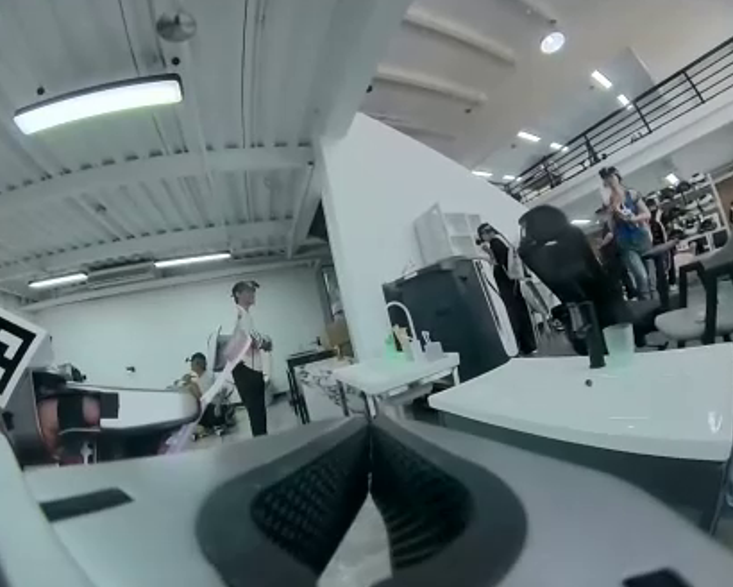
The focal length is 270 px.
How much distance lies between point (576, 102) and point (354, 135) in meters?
6.251

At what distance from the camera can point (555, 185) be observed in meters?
5.699

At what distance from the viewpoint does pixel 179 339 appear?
427.7 cm

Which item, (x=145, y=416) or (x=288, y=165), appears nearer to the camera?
(x=145, y=416)

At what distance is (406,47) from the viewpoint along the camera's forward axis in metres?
4.505

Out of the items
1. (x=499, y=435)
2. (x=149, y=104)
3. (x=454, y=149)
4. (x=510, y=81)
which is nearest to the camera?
(x=499, y=435)

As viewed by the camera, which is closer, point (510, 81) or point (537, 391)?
point (537, 391)

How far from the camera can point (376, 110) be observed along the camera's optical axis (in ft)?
19.654

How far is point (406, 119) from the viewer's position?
21.329 ft

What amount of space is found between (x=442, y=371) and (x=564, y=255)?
0.784 metres

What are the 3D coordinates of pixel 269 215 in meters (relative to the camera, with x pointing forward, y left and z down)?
(3.863, 1.469, -1.162)

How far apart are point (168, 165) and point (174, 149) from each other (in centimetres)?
15.8

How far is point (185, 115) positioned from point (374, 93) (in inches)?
206.91

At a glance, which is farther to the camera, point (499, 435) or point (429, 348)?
point (429, 348)

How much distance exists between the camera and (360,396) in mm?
2071

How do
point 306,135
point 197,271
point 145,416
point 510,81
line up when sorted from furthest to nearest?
point 510,81, point 197,271, point 306,135, point 145,416

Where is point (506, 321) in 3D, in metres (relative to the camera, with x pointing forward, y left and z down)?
(1.874, -1.046, 0.212)

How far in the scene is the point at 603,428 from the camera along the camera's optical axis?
33.4cm

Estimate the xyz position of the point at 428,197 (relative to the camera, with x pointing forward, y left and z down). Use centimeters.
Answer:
(353.0, -84.3, -131.5)

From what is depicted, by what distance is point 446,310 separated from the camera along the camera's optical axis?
5.714ft

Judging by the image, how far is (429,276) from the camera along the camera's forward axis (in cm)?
183.6

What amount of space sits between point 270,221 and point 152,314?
110.55 inches

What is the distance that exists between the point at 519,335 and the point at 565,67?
648.2cm
